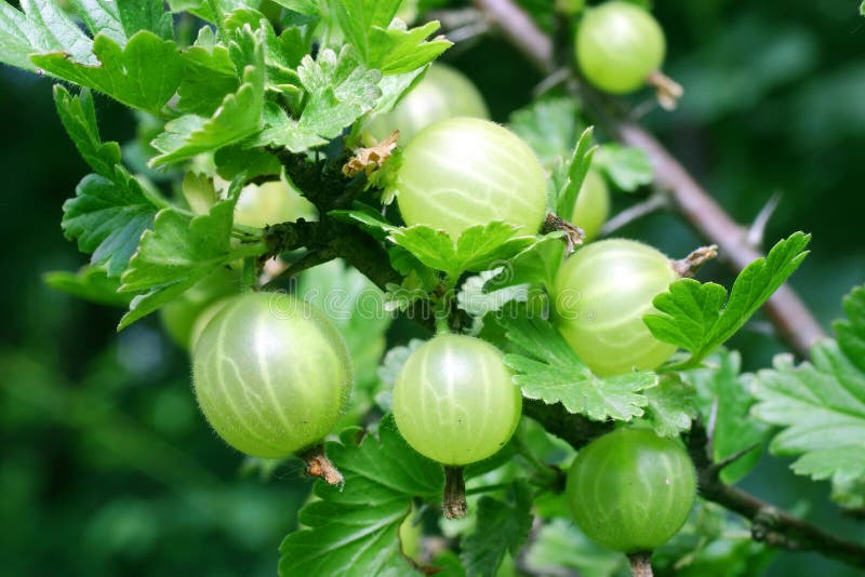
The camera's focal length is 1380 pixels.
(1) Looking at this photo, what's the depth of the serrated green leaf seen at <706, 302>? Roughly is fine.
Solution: Approximately 6 in
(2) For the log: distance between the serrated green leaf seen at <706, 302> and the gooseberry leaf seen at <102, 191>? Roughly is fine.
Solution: Approximately 3 in
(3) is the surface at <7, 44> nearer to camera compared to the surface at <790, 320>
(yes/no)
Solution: Yes
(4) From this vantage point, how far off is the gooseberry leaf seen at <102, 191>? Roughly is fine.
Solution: Approximately 6 in
